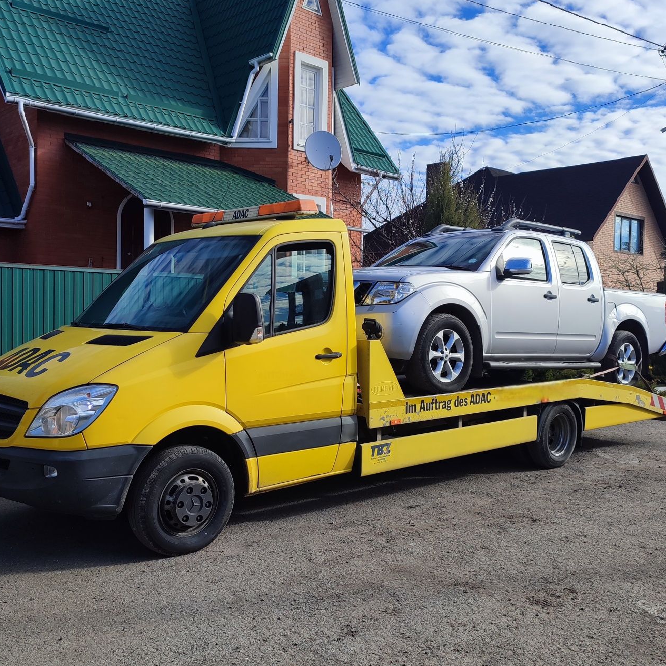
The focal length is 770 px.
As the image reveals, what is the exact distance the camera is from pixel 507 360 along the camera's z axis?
25.3ft

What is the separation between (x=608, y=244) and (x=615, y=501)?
85.5ft

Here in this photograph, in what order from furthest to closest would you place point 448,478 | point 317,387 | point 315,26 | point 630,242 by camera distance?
1. point 630,242
2. point 315,26
3. point 448,478
4. point 317,387

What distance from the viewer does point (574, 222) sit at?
3123 cm

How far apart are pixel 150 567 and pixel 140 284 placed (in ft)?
7.59

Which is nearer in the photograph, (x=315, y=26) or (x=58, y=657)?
(x=58, y=657)

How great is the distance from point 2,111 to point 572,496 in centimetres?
1306

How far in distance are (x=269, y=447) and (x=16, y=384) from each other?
180 centimetres

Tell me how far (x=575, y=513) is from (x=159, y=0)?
642 inches

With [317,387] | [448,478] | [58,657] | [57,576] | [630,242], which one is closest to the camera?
[58,657]

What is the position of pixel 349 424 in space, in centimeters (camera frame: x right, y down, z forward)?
(14, 74, 619)

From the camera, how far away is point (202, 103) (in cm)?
1634

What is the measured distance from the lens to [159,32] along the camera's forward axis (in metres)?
17.3

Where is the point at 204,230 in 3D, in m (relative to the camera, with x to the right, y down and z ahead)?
(-1.09, -0.87, 6.50)

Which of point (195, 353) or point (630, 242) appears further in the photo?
point (630, 242)

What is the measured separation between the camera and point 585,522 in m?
6.13

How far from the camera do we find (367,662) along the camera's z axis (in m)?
3.74

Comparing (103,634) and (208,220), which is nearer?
(103,634)

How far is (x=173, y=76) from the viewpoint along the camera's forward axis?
16.4 m

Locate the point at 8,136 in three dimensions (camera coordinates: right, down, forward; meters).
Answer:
(-6.21, -3.77, 14.79)

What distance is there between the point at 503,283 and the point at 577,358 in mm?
1788

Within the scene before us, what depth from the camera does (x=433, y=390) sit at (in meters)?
6.81

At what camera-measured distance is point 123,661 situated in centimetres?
374
